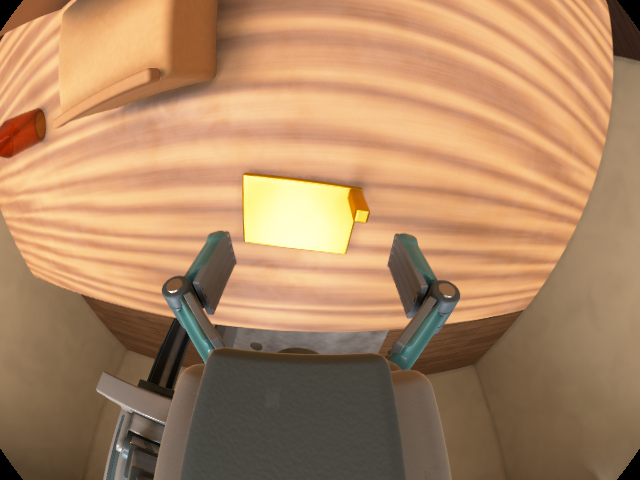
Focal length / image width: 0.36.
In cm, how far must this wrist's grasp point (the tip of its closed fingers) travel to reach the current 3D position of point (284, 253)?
16.4

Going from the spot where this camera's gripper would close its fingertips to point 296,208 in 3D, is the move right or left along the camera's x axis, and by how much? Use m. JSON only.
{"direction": "left", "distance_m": 0.021}

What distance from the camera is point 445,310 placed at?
87mm

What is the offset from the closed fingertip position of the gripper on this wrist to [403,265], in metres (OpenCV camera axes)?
(0.049, 0.009, -0.020)

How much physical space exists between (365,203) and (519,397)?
3.10m

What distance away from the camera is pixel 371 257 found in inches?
11.78

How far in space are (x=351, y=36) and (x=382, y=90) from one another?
0.204ft

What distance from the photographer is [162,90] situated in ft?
0.51

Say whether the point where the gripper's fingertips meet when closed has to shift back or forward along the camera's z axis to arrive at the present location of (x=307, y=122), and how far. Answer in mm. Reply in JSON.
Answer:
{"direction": "forward", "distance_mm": 67}

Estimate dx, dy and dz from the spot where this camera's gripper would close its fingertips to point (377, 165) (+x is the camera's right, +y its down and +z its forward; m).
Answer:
(0.066, -0.083, 0.092)

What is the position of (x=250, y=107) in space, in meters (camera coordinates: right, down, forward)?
(-0.068, -0.130, 0.192)

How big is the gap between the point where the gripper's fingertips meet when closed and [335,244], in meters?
0.14

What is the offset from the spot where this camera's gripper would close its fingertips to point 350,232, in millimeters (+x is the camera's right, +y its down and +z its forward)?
(41, -14, 131)

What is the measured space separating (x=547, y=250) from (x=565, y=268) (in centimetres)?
206.9

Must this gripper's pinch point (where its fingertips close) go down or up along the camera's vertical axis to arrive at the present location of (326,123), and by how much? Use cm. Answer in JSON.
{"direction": "up", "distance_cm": 11.8}

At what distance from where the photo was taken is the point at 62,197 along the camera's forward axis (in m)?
0.23

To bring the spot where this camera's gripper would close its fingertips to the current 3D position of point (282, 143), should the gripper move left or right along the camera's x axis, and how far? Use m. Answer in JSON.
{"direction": "left", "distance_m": 0.033}

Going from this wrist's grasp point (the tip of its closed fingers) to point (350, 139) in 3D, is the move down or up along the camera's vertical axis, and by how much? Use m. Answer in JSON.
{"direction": "up", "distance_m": 0.105}

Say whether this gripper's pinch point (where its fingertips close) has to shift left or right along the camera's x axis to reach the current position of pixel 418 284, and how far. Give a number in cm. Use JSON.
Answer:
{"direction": "right", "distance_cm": 5.0}

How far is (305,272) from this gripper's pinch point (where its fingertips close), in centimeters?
18.3
